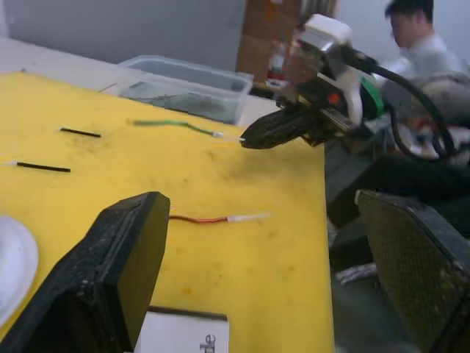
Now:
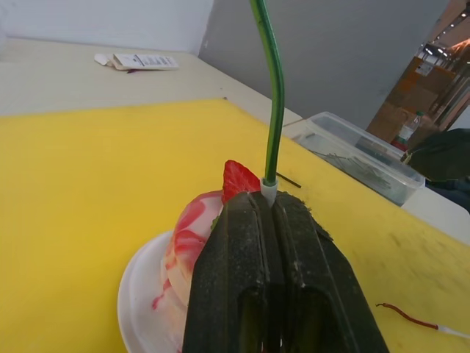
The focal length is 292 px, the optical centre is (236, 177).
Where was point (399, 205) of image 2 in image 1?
[230, 123]
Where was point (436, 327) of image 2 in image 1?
[225, 219]
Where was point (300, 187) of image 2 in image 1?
[100, 137]
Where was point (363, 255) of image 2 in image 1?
[161, 179]
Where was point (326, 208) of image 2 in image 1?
[129, 147]
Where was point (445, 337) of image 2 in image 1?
[234, 225]
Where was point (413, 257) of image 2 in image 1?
[227, 164]
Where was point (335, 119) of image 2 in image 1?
[160, 60]
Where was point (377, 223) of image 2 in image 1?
[194, 145]
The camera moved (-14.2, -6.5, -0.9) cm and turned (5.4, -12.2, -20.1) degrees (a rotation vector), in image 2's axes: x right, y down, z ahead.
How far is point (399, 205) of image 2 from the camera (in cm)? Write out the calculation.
Same point in image 1: (230, 123)
Lens distortion: small
Corrected for the turn = (230, 123) rotated by (-5.4, 12.2, 20.1) degrees = (306, 162)
Shift in x = 306 - 399 = -93 px
Pixels from centre = 306 - 236 = 70 px
Depth = (focal length * move right - pixels from centre * move ahead) / shift = (292 * (-14.2) - 70 * (-0.9)) / (-93) = (-4146.4 - (-63)) / (-93) = -4083.4 / (-93) = 43.9 cm
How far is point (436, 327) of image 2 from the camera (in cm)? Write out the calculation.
Same point in image 1: (225, 219)
Lens distortion: small
Corrected for the turn = (225, 219) rotated by (-5.4, 12.2, 20.1) degrees = (268, 252)
Shift in x = 268 - 436 = -168 px
Pixels from centre = 268 - 236 = 32 px
Depth = (focal length * move right - pixels from centre * move ahead) / shift = (292 * (-14.2) - 32 * (-0.9)) / (-168) = (-4146.4 - (-28.8)) / (-168) = -4117.6 / (-168) = 24.5 cm
